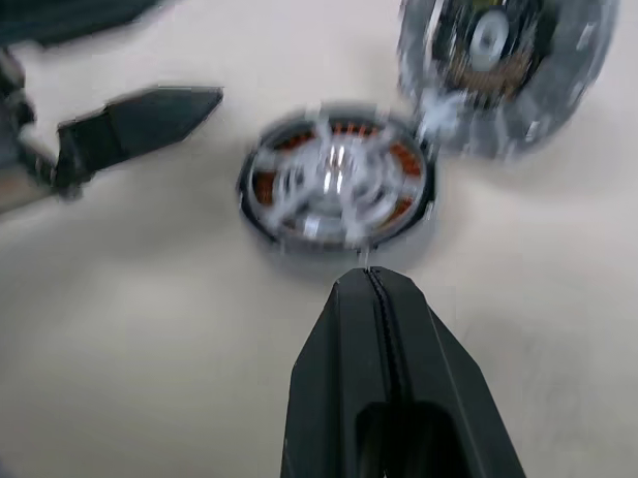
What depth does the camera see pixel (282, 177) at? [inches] 7.4 inches
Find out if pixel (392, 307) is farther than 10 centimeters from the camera no
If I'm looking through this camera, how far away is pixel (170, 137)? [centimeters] 17.7 centimeters
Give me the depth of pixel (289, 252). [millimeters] 166 millimeters
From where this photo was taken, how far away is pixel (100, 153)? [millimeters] 173 millimeters
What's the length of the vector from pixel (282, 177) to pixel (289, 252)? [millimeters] 41 millimeters
